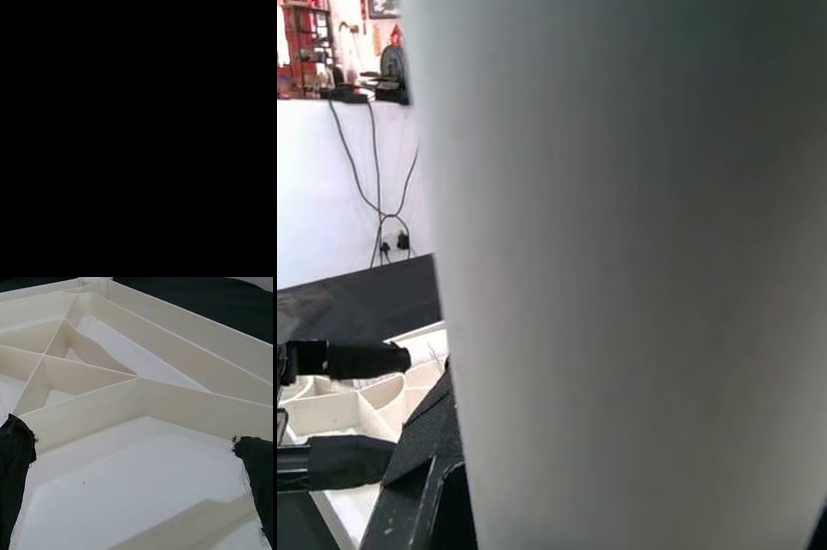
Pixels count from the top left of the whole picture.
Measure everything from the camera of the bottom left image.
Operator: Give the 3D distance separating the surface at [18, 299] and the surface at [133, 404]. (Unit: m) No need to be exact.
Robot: 0.31
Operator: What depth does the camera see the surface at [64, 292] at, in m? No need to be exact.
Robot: 0.48
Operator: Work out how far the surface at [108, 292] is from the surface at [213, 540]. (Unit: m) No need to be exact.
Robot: 0.42
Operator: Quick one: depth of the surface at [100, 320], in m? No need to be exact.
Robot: 0.44
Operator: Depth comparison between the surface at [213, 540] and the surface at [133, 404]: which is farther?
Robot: surface at [133, 404]
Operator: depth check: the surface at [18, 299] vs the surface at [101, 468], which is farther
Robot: surface at [18, 299]
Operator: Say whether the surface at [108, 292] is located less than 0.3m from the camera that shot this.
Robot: No.
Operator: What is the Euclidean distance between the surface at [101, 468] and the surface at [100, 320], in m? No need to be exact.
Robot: 0.27
